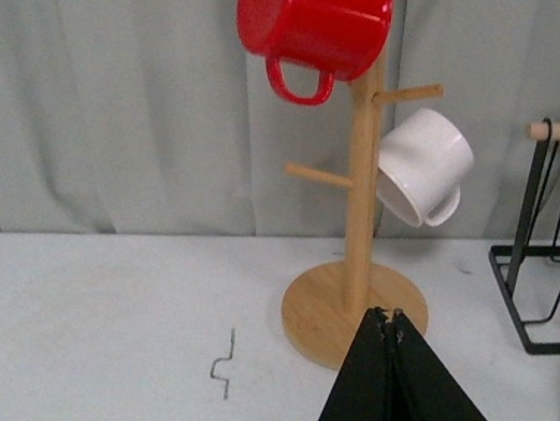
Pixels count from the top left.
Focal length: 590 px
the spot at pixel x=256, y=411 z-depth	442 mm.
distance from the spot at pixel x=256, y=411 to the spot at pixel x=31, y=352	197 mm.
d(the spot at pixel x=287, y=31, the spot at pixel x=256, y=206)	267 mm.
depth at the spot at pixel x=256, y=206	573 mm.
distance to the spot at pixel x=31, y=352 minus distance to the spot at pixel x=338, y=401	422 mm.
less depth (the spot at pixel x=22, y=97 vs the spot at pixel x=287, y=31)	The spot at pixel x=287, y=31.
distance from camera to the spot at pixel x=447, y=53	451 mm.
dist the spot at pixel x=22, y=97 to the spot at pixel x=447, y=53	357 mm.
